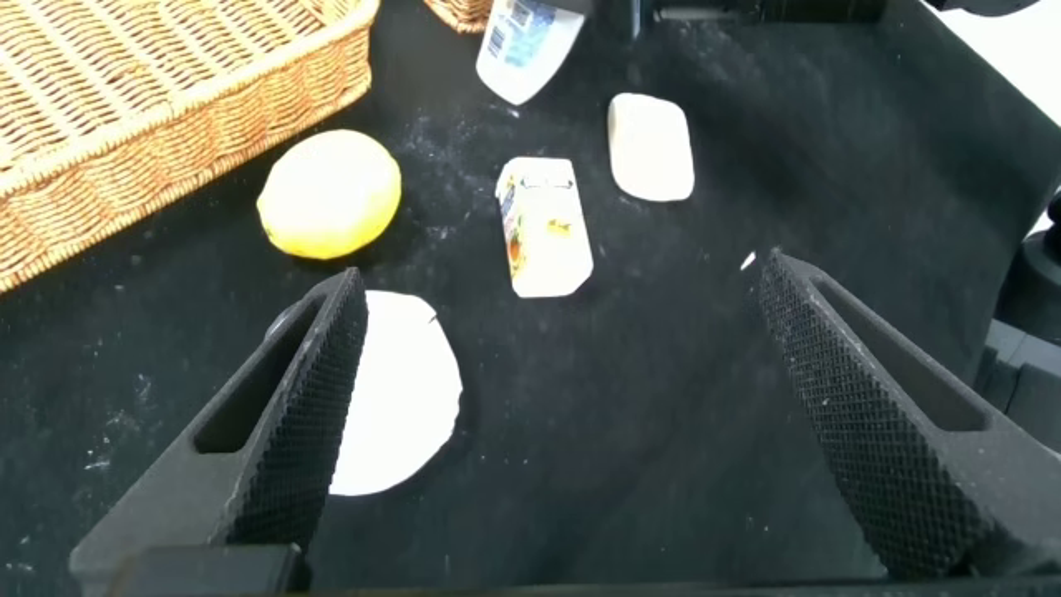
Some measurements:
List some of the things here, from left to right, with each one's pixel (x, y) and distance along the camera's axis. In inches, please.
wicker basket: [111, 111], 12.1 in
yellow lemon: [334, 193], 11.1 in
white plastic bottle: [526, 42], 13.9 in
white soap bar: [549, 251], 12.5 in
white soap bar: [649, 136], 16.0 in

